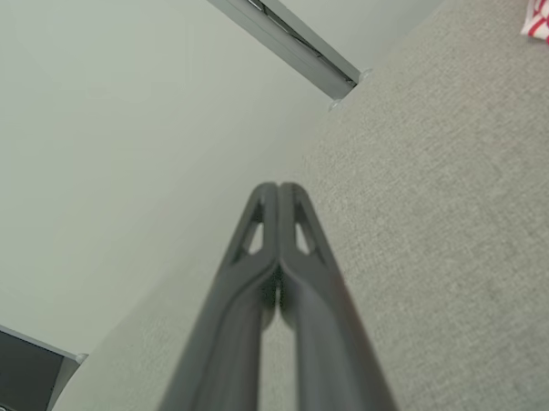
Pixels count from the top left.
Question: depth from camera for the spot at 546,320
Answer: Approx. 16 cm.

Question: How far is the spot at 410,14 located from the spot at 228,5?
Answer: Approx. 27 cm.

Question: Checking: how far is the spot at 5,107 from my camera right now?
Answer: Approx. 75 cm.

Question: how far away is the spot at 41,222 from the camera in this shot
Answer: Approx. 93 cm.

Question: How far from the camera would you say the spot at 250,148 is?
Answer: Approx. 80 cm.

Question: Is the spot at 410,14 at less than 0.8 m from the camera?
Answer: Yes.

